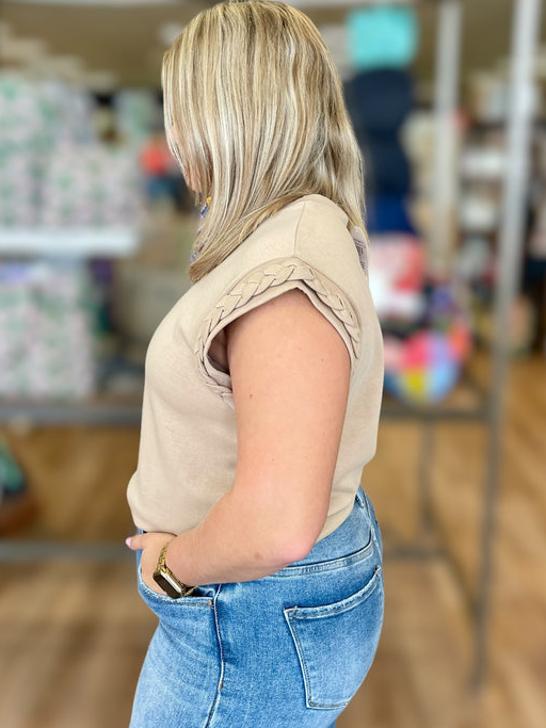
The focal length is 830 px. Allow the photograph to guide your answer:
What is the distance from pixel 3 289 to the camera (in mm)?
2194

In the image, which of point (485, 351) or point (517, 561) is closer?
point (517, 561)

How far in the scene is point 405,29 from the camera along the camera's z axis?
92.8 inches

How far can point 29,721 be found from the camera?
7.38 ft

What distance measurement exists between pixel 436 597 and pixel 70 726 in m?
1.34

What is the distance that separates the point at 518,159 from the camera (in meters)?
2.02

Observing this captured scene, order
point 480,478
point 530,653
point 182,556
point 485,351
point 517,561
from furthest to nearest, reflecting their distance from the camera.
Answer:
point 485,351
point 480,478
point 517,561
point 530,653
point 182,556

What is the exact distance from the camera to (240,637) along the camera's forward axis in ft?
2.69

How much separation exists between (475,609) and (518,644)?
0.40 m

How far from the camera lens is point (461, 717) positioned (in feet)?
7.55

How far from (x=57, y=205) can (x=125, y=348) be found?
2.45 feet

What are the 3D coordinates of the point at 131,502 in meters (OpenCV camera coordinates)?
(-0.15, 0.14, 0.87)

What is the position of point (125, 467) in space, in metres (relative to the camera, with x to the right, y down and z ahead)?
(-0.72, 0.50, 4.09)

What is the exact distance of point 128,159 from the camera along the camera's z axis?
2.16m

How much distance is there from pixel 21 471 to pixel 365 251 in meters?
2.81

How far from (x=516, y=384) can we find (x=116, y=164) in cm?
467

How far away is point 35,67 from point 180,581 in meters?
14.1

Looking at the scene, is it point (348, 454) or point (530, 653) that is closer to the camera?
point (348, 454)

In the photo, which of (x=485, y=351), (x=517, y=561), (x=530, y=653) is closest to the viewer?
(x=530, y=653)

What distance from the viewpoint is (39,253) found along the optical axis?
7.72 ft

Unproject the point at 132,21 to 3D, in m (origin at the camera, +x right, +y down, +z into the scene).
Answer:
(-1.64, -4.01, 9.60)

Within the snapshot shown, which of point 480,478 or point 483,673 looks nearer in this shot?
point 483,673

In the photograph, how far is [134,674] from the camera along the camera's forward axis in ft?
8.07
